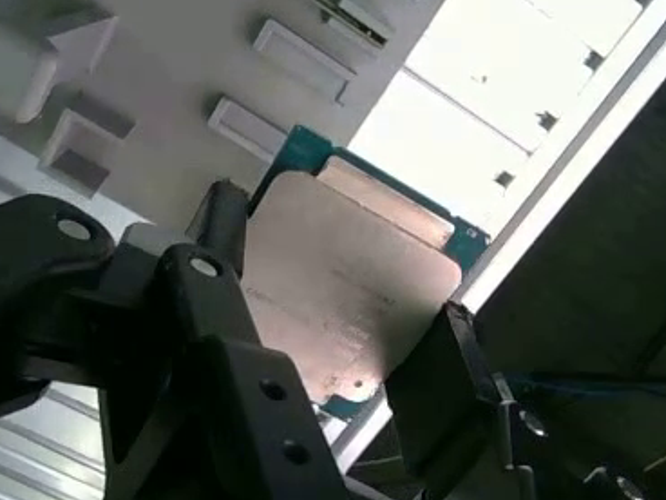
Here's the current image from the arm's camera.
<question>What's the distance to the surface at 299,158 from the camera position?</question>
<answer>about 13.7 cm</answer>
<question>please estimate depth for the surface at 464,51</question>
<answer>about 41.1 cm</answer>
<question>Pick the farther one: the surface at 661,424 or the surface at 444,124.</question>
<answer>the surface at 661,424</answer>
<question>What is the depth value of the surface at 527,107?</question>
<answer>about 42.6 cm</answer>
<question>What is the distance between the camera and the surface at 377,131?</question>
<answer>about 42.2 cm</answer>
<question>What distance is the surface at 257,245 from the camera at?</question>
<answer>about 13.7 cm</answer>
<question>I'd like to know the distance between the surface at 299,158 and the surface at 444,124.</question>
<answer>about 30.2 cm</answer>
